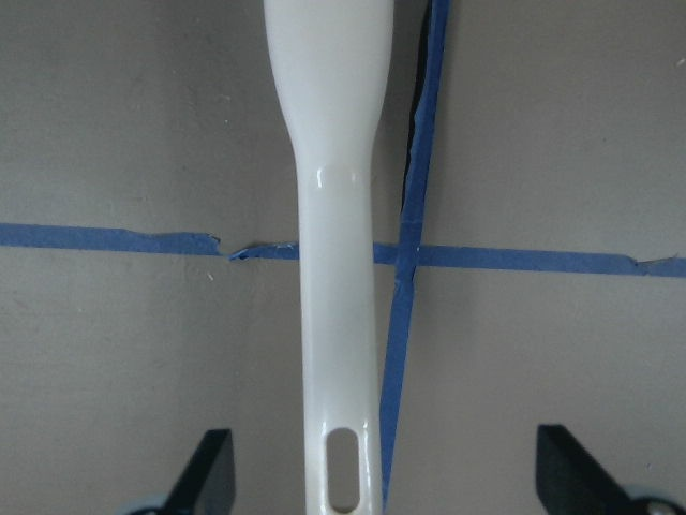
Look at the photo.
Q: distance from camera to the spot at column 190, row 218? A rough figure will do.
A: 21 centimetres
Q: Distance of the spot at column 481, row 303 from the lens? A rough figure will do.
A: 23 centimetres
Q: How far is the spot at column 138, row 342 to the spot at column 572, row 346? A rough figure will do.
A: 21 centimetres
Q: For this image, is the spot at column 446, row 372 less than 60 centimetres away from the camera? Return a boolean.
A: True
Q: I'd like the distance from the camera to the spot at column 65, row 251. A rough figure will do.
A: 21 centimetres
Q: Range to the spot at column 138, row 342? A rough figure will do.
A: 23 centimetres
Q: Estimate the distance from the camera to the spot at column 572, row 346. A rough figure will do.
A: 24 centimetres
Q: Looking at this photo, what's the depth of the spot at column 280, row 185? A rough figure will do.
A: 21 centimetres
